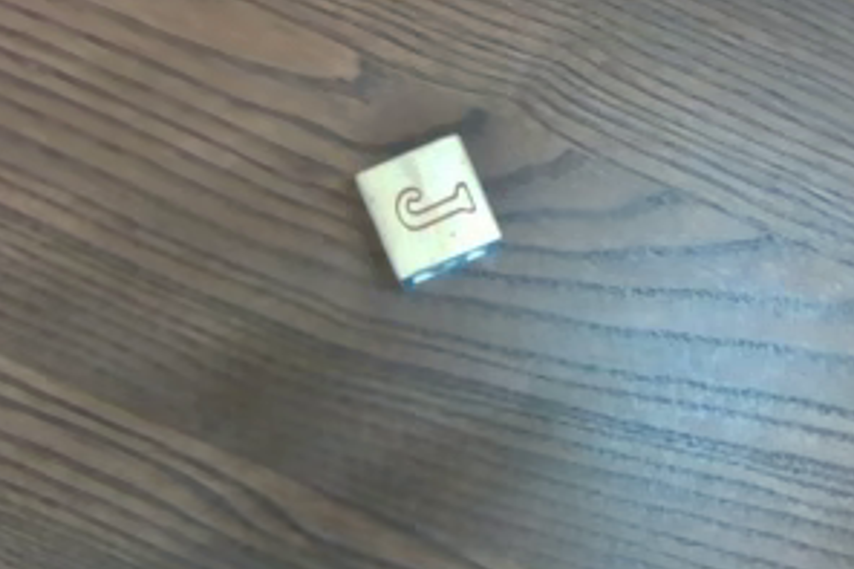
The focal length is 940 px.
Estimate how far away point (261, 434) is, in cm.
27.3
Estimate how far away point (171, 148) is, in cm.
27.3
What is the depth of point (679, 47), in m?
0.282
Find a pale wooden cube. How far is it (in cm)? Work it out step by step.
Pixel: (422, 192)
Opposite edges: (406, 156), (453, 268)
Span in pixels = sqrt((453 - 406)**2 + (268 - 156)**2) = 121 px
Real span ~ 3.2 cm
Distance from the camera = focal length * real span / span in pixels = 940 * 3.2 / 121 = 24.9 cm
